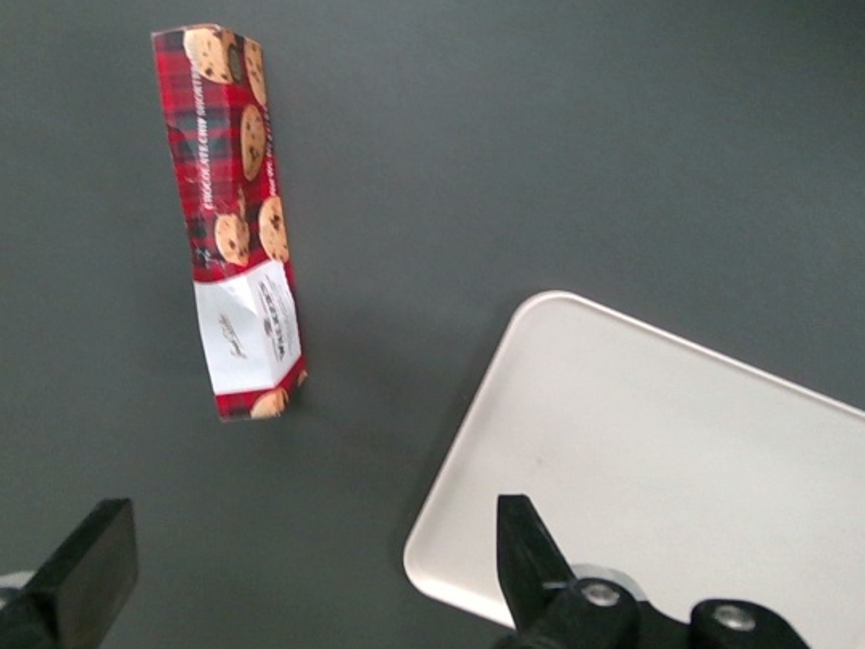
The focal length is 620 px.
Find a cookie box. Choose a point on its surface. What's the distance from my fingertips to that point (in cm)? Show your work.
Where the fingertips would meet: pixel (310, 499), depth ≈ 16.3 cm
Cookie box: pixel (229, 223), depth ≈ 36.9 cm
Forward = object depth - fingertip depth = 36.9 - 16.3 = 20.6 cm
Right of the fingertips ≈ -6.3 cm
Down from the fingertips ≈ -9.8 cm
Total distance = √(forward² + right² + down²) = √(20.6² + (-6.3)² + (-9.8)²) = 23.7 cm
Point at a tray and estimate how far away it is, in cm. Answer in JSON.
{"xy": [673, 467], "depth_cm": 47.5}
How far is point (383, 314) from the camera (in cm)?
46.3
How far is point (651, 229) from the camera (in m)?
0.44
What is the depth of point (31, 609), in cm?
10.3
